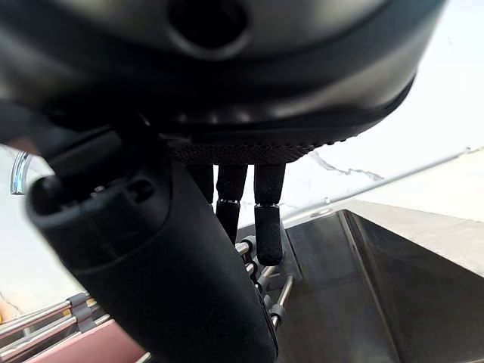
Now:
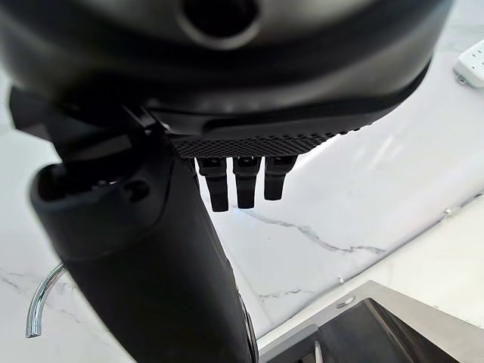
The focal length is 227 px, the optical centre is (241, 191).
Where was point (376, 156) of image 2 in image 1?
hidden
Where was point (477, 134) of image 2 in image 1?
out of view
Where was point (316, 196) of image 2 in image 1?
hidden
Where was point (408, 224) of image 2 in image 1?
[420, 155]
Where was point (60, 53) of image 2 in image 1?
on the gripper
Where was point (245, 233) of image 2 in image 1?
hidden
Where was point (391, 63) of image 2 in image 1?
moved
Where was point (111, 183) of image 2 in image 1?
on the gripper
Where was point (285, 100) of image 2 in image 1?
moved
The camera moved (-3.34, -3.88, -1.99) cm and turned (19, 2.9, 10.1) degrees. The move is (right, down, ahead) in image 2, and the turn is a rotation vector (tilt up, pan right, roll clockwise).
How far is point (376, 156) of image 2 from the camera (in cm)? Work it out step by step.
In image 1: hidden, so can't triangulate
Estimated depth ≈ 43.9 cm
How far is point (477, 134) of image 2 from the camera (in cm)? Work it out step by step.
In image 1: out of view, so can't triangulate
Estimated depth ≈ 38.8 cm
